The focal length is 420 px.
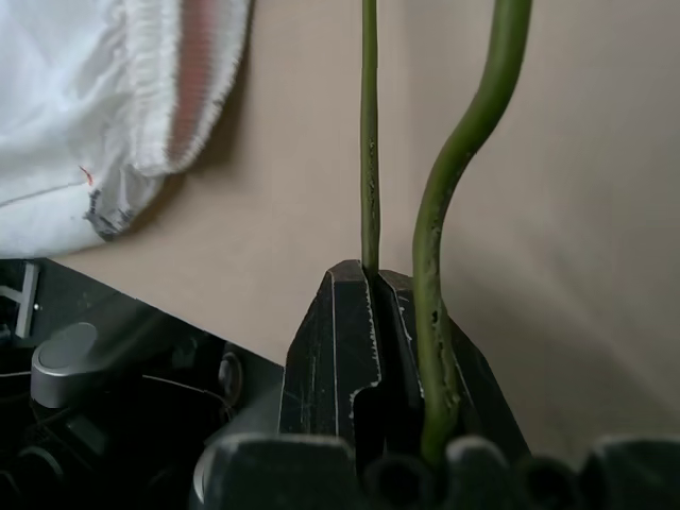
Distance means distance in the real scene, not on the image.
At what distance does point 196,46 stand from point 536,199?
0.123 m

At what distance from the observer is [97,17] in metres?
0.170

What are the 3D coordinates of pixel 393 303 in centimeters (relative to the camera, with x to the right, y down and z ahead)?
(1.0, 0.8, 7.0)

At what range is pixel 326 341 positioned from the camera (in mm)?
64

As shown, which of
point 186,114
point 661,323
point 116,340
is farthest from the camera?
point 116,340

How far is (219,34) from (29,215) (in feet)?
0.446

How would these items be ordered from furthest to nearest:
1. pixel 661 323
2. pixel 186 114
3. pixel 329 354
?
pixel 186 114 → pixel 661 323 → pixel 329 354

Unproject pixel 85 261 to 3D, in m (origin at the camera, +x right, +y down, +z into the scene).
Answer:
(-0.119, 0.004, 0.199)

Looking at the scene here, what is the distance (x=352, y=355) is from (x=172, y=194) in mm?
138

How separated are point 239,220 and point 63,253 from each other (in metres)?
0.105

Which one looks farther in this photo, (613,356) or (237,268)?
(237,268)

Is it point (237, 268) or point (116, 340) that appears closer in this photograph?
point (237, 268)

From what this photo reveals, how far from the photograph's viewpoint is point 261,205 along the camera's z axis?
0.151m

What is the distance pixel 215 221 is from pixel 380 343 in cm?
11.5

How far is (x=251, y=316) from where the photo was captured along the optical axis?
0.152 m

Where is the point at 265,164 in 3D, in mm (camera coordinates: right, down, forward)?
(-25, -32, 150)

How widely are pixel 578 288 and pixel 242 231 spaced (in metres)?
0.109

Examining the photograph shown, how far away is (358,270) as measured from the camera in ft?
0.273

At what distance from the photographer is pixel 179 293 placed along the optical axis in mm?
170

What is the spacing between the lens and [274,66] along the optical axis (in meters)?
0.150

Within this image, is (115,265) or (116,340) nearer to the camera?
(115,265)

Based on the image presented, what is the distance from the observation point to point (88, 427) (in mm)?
343

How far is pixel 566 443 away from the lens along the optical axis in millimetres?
104
